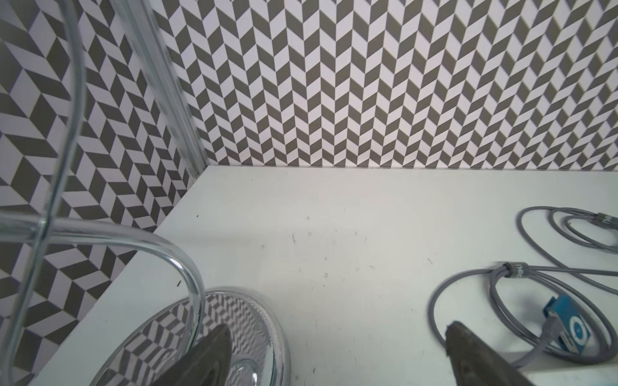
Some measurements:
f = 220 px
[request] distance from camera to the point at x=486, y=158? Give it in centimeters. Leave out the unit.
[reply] 45.4
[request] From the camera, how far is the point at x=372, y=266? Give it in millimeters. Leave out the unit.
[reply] 276
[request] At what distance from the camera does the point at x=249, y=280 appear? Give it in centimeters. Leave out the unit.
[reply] 25.7
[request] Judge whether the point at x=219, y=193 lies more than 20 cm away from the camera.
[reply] Yep.
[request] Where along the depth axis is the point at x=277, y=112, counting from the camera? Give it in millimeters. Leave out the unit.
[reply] 408
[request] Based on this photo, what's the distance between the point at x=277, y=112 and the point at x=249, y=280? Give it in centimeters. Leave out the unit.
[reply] 29.2
